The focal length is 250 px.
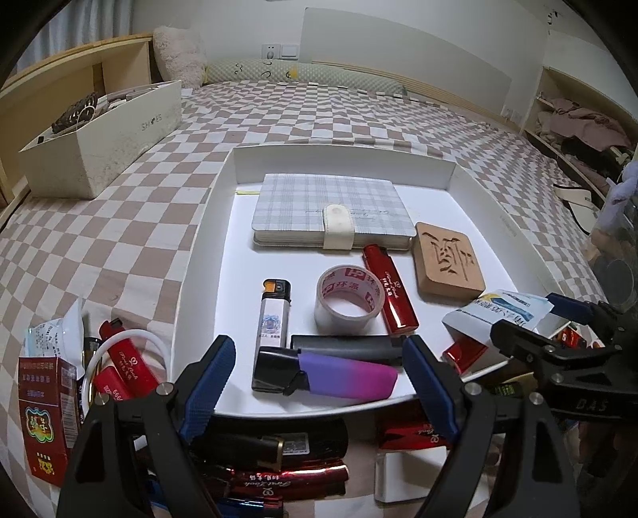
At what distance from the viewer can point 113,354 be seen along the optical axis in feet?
0.39

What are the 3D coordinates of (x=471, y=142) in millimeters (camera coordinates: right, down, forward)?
(472, -398, 560)

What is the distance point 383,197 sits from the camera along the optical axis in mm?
244

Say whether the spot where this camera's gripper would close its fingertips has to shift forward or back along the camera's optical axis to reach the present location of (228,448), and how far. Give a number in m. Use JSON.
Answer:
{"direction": "back", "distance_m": 0.038}

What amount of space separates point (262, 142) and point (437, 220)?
0.30 meters

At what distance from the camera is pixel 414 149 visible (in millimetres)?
414

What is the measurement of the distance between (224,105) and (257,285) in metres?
0.61

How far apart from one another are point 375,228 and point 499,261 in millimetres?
174

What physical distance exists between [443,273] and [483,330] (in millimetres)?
59

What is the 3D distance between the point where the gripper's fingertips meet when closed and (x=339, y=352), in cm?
2.3

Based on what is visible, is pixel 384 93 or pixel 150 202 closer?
pixel 150 202

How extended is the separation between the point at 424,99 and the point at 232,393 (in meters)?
1.33

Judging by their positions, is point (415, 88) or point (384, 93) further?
point (415, 88)

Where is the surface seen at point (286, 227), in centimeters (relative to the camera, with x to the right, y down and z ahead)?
(-2.5, -3.8, 20.0)

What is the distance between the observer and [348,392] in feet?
0.41

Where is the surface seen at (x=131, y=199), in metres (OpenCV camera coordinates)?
(-0.242, -0.096, 0.243)

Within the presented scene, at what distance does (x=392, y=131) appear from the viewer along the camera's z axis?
1.501 ft

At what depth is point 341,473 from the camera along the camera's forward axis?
9.9 cm

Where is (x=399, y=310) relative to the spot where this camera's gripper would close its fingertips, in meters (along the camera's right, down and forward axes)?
(0.060, -0.008, 0.038)

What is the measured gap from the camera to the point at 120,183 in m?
0.27

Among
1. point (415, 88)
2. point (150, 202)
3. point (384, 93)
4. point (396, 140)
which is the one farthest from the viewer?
point (415, 88)

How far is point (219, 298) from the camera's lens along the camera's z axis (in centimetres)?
17.7

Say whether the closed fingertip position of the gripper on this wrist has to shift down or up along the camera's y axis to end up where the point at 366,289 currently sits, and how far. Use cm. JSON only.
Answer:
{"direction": "up", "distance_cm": 2.3}

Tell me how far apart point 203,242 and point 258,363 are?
0.10 m

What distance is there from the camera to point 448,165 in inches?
11.20

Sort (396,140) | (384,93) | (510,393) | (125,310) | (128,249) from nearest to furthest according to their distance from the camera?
1. (510,393)
2. (125,310)
3. (128,249)
4. (396,140)
5. (384,93)

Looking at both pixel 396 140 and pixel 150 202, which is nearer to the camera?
pixel 150 202
